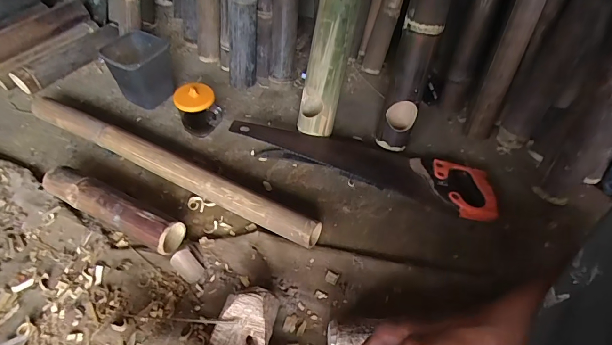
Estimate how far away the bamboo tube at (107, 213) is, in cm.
62.6
